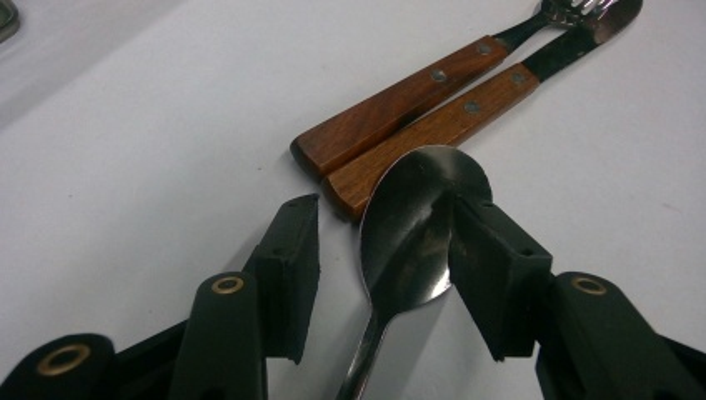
Question: please estimate depth for the wooden-handled knife seen at 442,125
Answer: 0.124 m

Question: How far from the spoon seen at 412,229 is the wooden-handled knife seen at 442,125?
Answer: 0.047 m

Question: What is the true 3D distance from the surface at 292,305 to the surface at 596,249?
Answer: 0.112 m

Question: What's the z-distance of the spoon seen at 412,229 from the camera?
Answer: 0.094 m

Question: The surface at 217,67 or the surface at 660,104, farther from camera?
Answer: The surface at 660,104

Question: 0.04 m: is the surface at 292,305 farther than that from the camera? Write 1 for yes and 0 for no.
Answer: 1

